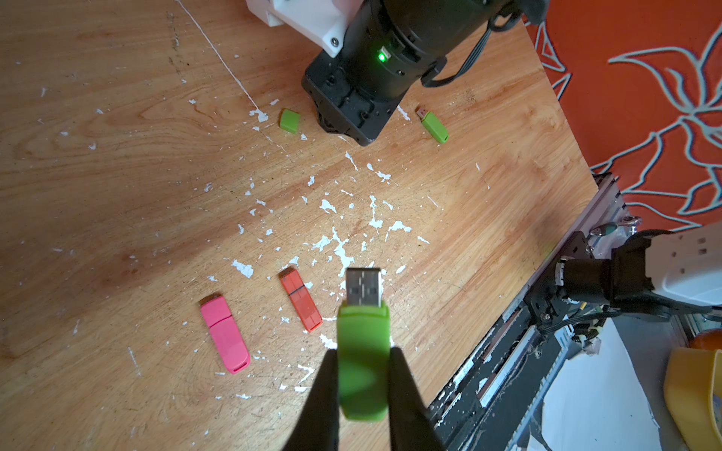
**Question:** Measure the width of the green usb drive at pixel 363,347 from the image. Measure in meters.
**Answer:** 0.018

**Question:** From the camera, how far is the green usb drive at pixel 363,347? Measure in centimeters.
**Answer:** 8.5

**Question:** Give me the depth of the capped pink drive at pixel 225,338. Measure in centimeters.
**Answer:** 20.7

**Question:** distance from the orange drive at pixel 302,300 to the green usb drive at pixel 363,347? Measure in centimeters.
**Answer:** 16.4

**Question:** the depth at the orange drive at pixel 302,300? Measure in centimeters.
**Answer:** 23.6

